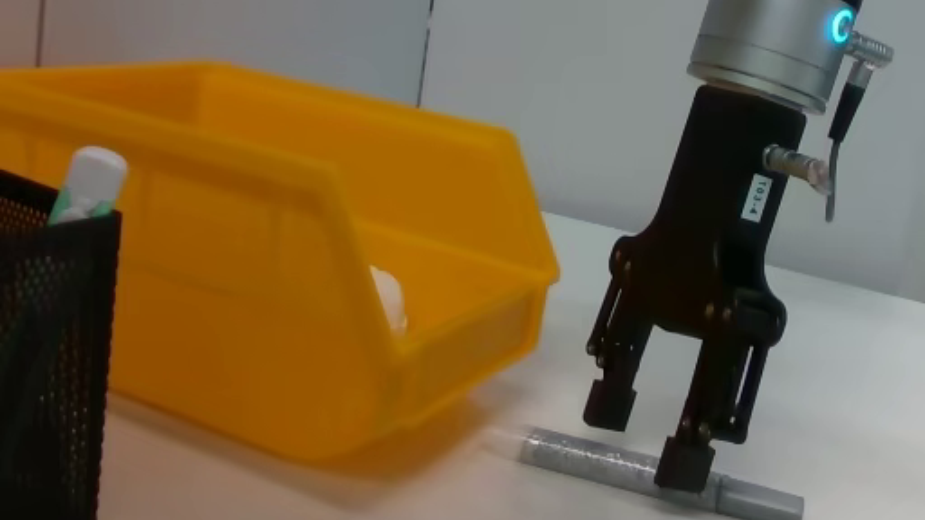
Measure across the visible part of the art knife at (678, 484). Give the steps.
Physical span ≈ 13.2 cm
Edges: (488, 435), (803, 516)
Apparent span = √((803 - 488)² + (516 - 435)²) = 325 px
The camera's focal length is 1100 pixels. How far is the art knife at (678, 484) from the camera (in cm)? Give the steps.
Depth = focal length · physical span / apparent span = 1100 · 13.2 / 325 = 44.7 cm
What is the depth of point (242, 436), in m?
0.422
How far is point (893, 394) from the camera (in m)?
0.593
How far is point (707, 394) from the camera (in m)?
0.407
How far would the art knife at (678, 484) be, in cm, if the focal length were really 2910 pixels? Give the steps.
Depth = focal length · physical span / apparent span = 2910 · 13.2 / 325 = 118.2 cm
